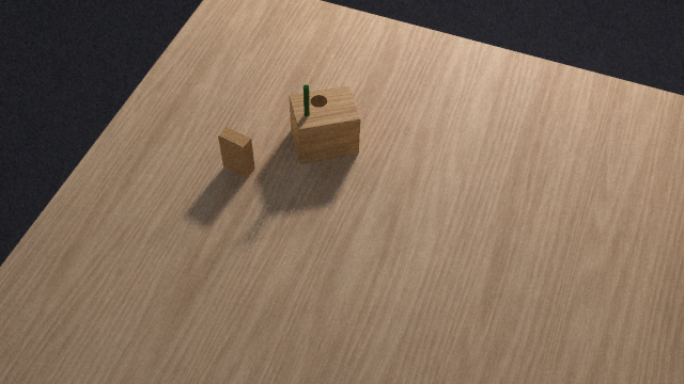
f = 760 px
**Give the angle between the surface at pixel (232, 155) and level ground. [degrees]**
90 deg

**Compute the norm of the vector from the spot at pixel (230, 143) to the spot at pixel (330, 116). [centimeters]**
11.4 centimetres

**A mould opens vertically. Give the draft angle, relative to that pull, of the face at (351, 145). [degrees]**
0 deg

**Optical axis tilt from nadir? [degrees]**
37 deg

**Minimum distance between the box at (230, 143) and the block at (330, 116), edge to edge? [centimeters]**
5.2 centimetres

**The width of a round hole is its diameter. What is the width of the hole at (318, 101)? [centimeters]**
1.9 centimetres

